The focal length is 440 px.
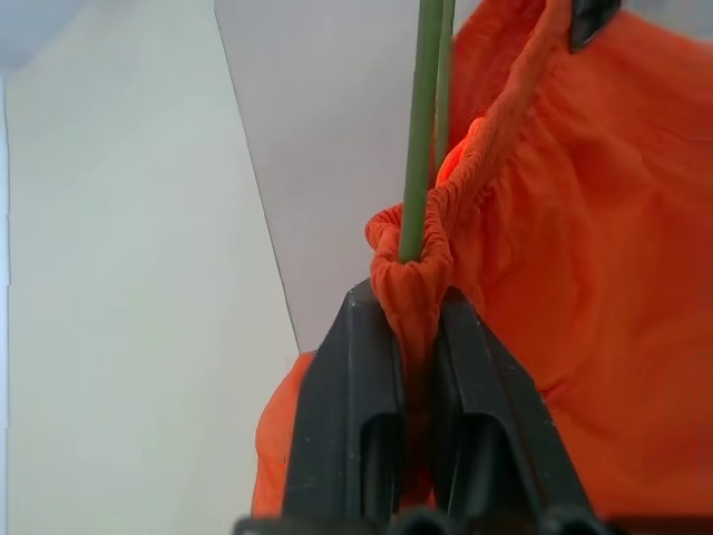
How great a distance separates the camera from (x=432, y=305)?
0.07 metres

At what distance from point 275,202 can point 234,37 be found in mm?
204

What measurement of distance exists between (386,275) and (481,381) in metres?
0.02

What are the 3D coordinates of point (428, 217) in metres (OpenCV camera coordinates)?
(0.013, -0.009, 0.077)

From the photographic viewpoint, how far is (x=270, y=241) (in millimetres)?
367

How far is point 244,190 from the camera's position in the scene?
39.5 cm

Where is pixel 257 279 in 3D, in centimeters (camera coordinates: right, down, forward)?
(-8.2, 0.9, 36.4)

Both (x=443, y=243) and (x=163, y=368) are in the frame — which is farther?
(x=163, y=368)

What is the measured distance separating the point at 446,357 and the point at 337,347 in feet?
0.06

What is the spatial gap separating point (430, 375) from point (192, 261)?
0.38 metres

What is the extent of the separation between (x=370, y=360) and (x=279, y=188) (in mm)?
328

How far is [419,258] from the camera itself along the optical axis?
7.3 centimetres

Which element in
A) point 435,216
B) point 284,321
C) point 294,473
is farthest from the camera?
point 284,321

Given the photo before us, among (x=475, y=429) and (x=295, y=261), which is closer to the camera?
(x=475, y=429)

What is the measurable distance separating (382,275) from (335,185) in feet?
0.93

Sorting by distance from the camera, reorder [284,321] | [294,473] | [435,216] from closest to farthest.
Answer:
[294,473] < [435,216] < [284,321]

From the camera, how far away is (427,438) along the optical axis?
0.07 meters

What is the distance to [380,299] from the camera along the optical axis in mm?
70

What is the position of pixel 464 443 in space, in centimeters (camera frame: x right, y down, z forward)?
(1.5, 2.5, 6.2)

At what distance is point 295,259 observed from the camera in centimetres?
34.9

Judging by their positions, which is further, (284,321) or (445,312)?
(284,321)

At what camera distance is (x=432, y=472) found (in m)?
0.07

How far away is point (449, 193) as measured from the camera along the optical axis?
0.09 meters
